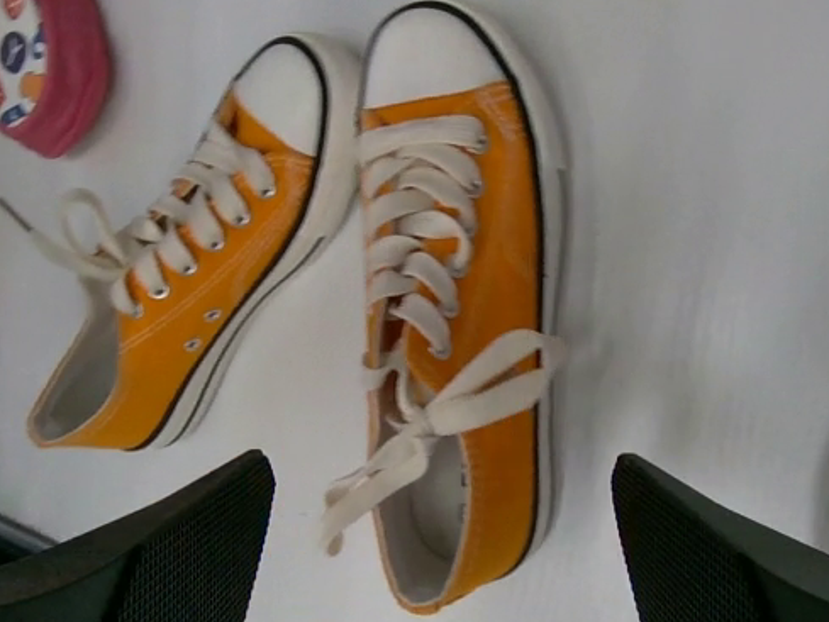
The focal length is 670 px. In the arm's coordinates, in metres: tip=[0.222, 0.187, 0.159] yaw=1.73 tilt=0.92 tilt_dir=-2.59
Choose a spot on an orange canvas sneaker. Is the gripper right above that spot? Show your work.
Orange canvas sneaker: pixel (460, 158)
Where the gripper would land: (601, 414)
Error right in the picture: about -0.043 m
Error up in the picture: about 0.100 m
Picture right, in the arm's axes = (cos(yaw), sin(yaw)) = (cos(1.73), sin(1.73)) = (-0.159, 0.987)
Picture up, in the arm's axes = (-sin(yaw), cos(yaw)) = (-0.987, -0.159)
Move = error right * picture right + error up * picture up = -0.043 * (-0.159, 0.987) + 0.100 * (-0.987, -0.159) = (-0.092, -0.058) m
Goal = tip + move = (0.222, 0.187) + (-0.092, -0.058) = (0.130, 0.129) m
Length of the move = sqrt((-0.092)^2 + (-0.058)^2) = 0.109 m
Lined up (within 0.02 m)? 0.109 >= 0.02, so no
